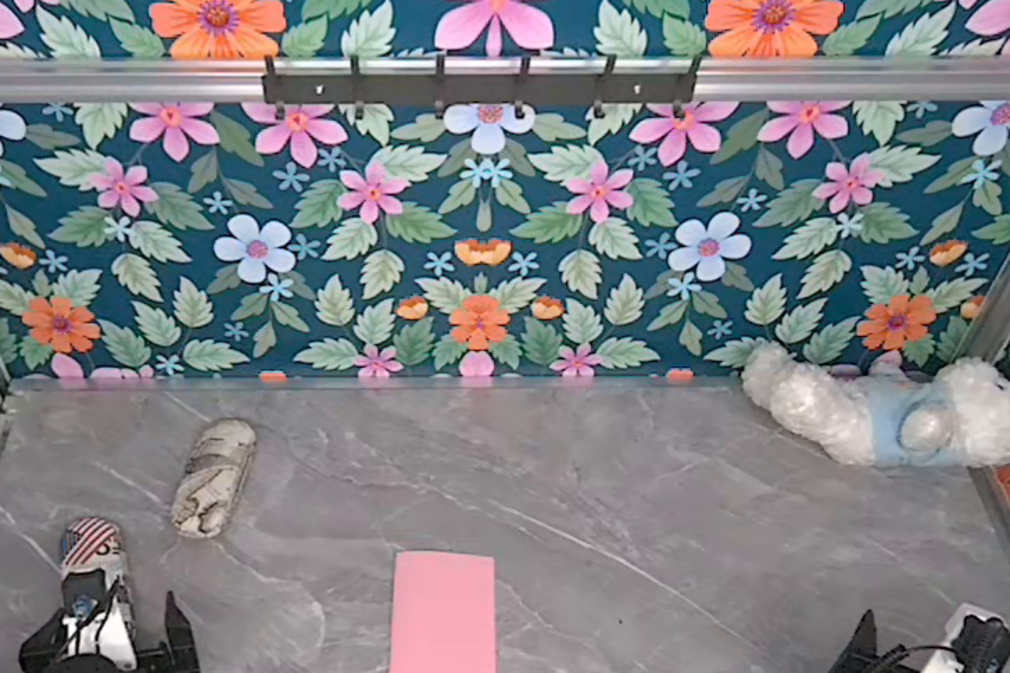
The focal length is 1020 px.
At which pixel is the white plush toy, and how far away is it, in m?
(960, 412), 1.073 m
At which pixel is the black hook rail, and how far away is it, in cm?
(357, 90), 92.7 cm
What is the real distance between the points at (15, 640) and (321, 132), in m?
0.589
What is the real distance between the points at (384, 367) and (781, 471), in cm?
48.0
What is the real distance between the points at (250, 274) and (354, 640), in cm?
42.8
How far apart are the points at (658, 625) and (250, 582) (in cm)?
42.0
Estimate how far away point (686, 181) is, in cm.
105.9
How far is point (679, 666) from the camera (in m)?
0.991
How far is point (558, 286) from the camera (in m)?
1.156
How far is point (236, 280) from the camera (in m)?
1.156
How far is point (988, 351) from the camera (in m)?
1.187
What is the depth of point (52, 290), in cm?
116.1
